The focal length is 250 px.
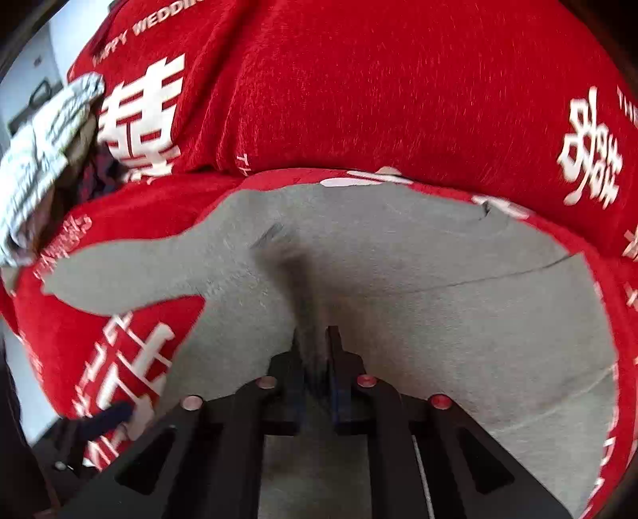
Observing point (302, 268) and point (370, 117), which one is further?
point (370, 117)

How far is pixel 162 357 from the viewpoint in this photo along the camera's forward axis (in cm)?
16.4

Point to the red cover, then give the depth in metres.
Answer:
(359,99), 0.245 metres

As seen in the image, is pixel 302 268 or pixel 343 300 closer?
pixel 343 300

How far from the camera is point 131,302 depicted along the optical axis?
21.0 cm

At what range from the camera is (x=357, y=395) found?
73 millimetres

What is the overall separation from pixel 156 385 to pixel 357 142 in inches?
13.88

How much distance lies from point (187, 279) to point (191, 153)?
30.8 centimetres

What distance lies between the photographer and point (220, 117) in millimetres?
331

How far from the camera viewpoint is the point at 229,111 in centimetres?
31.9

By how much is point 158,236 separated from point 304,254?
0.238 meters

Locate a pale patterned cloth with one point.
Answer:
[43,139]

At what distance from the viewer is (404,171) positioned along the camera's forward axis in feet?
1.019

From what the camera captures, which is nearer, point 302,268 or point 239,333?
point 239,333

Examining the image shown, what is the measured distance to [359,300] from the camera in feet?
0.595

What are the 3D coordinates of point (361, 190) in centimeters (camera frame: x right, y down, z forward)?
(5.9, -10.0, 28.5)

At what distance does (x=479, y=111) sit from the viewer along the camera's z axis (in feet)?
0.648

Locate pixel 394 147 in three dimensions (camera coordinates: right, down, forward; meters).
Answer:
(0.108, -0.164, 0.282)
